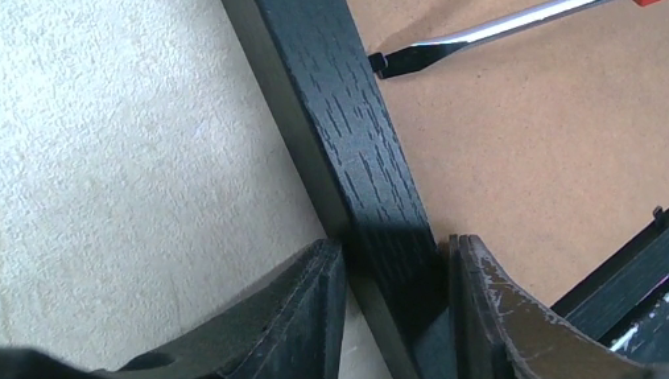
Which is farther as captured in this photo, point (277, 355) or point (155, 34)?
point (155, 34)

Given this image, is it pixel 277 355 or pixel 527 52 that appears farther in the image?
pixel 527 52

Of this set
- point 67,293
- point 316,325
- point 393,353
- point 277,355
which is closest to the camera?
point 277,355

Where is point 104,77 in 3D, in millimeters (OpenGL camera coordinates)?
(-48, 24, -127)

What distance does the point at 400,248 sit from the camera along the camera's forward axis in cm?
14.0

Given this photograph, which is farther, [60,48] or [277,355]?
[60,48]

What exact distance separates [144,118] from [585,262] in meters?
0.140

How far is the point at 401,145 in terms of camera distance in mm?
144

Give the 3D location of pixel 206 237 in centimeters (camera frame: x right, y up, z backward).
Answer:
(-3.0, -1.1, -14.3)

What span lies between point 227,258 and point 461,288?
58 millimetres

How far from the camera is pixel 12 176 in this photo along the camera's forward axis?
12.5 cm

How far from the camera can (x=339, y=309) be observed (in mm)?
143

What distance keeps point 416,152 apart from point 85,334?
86 mm

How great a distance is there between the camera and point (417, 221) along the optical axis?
141 millimetres

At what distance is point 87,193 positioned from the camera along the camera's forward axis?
131 mm

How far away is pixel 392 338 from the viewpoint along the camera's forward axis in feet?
0.498

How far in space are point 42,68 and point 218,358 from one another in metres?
0.078

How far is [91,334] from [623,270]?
158 mm

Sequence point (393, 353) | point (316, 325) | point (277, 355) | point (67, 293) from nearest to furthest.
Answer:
point (277, 355) → point (316, 325) → point (67, 293) → point (393, 353)

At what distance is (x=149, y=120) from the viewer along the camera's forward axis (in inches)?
5.21

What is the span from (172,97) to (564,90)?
0.108m

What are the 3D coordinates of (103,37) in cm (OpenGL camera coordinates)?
(-4.7, 3.2, -12.6)

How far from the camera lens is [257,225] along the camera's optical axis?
14.7cm
